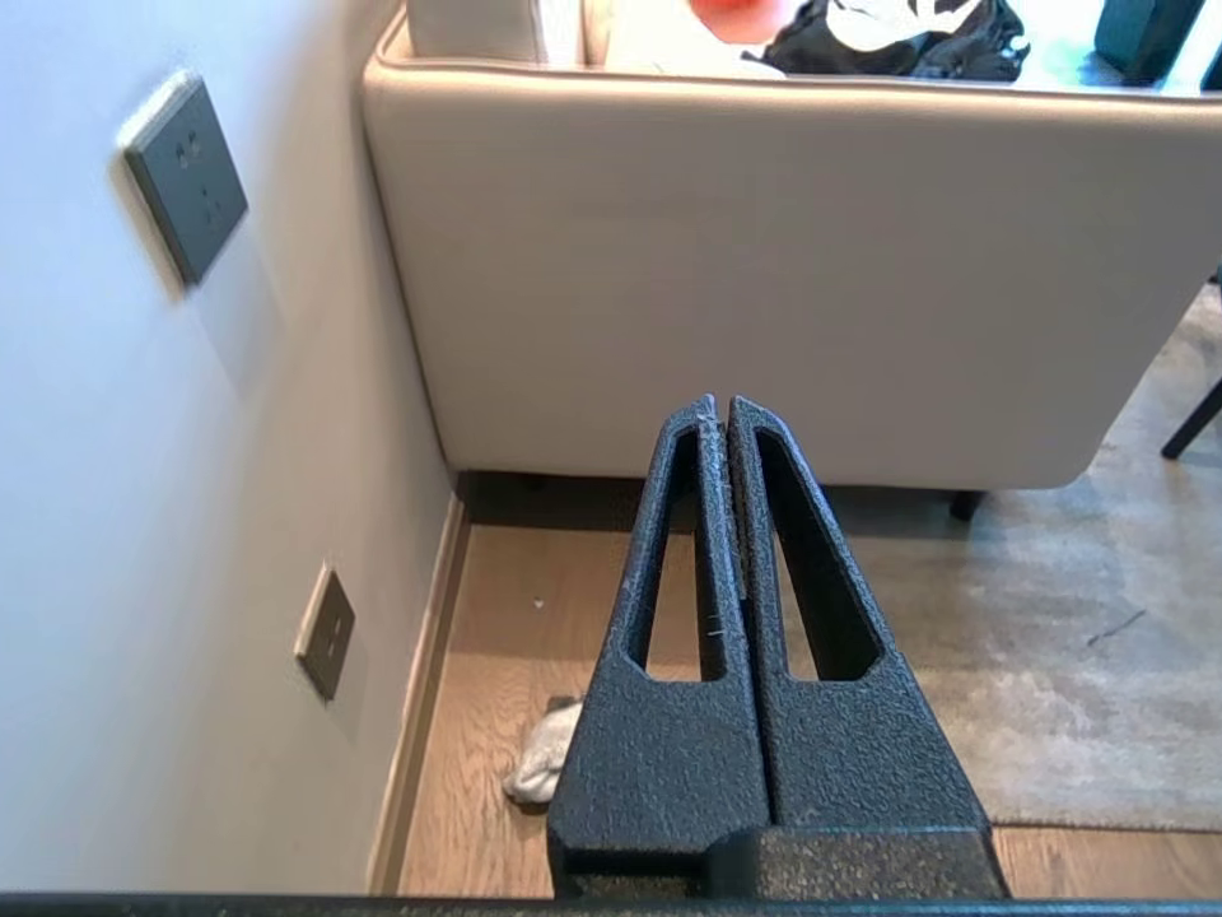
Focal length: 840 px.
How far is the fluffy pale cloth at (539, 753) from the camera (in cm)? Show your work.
Physical span ≈ 11.1 cm
Edge pixels: (523, 802), (555, 706)
Span in the image = sqrt((555 - 523)^2 + (802 - 706)^2) = 101 px
Distance from the camera = focal length * physical span / span in the image = 840 * 11.1 / 101 = 92.3 cm
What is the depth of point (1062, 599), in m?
1.157
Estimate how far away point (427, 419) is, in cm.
100.2
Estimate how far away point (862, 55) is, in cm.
107.2
